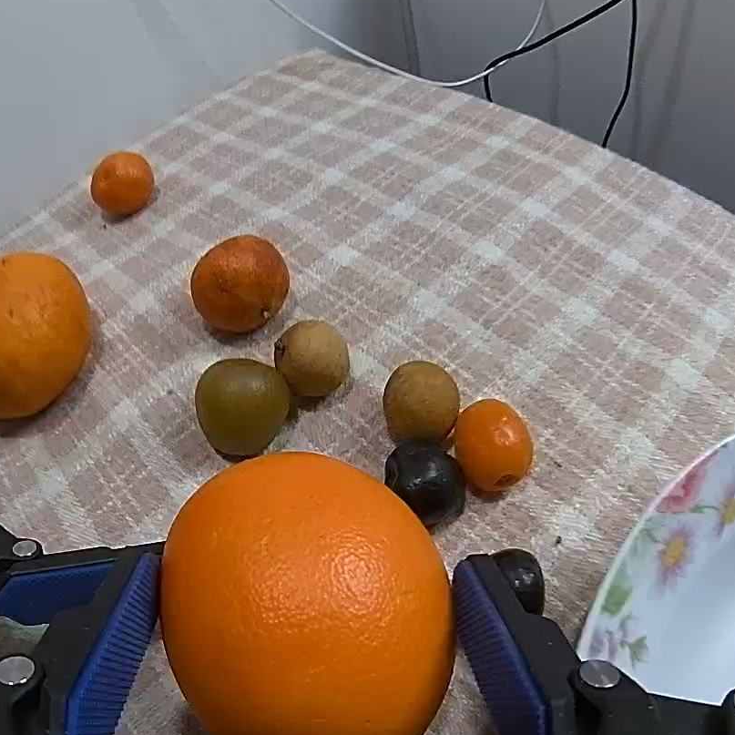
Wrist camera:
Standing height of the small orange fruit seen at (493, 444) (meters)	0.019
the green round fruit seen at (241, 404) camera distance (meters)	0.182
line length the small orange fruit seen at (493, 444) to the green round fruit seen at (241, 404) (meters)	0.080
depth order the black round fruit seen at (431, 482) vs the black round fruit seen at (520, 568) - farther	black round fruit seen at (431, 482)
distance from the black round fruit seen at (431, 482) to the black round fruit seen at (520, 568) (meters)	0.037
